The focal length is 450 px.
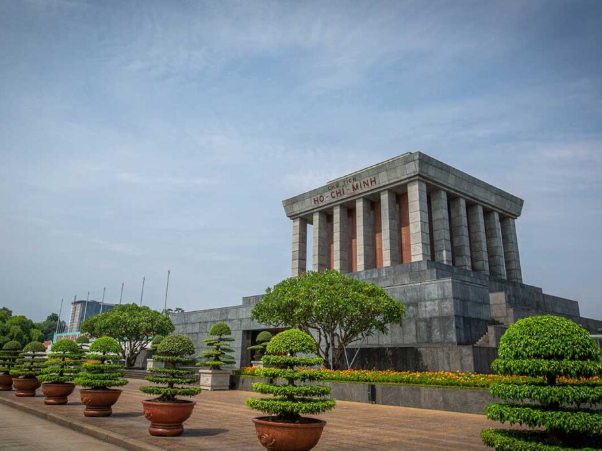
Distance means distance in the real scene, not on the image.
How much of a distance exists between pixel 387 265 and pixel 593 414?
1112 inches

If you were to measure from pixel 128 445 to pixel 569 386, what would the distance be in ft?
26.5

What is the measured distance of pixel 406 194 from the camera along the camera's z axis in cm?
3661

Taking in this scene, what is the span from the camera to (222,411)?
49.8 feet

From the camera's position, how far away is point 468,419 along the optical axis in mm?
14165

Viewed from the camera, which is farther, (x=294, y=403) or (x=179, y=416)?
(x=179, y=416)

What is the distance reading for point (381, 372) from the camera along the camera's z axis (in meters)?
21.1

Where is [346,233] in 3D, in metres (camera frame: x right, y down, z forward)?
(4.06, 0.68, 39.73)

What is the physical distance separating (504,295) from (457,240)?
10821 millimetres

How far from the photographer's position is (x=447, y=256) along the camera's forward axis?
33871mm

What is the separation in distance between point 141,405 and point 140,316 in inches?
1101

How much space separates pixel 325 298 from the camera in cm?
2180

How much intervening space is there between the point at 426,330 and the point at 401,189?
1438 centimetres

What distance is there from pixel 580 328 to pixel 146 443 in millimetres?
8183

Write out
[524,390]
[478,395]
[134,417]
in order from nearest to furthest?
1. [524,390]
2. [134,417]
3. [478,395]

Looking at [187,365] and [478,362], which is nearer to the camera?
[478,362]

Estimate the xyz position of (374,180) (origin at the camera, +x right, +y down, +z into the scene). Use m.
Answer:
(5.97, -3.67, 36.45)

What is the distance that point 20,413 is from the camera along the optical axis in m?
14.0

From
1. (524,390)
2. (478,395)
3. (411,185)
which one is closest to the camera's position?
(524,390)

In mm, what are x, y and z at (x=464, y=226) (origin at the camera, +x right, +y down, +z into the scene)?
(13227, 84, 36470)

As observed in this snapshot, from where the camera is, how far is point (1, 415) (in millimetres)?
13354

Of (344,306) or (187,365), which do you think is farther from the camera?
(187,365)

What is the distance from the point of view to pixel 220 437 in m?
10.0
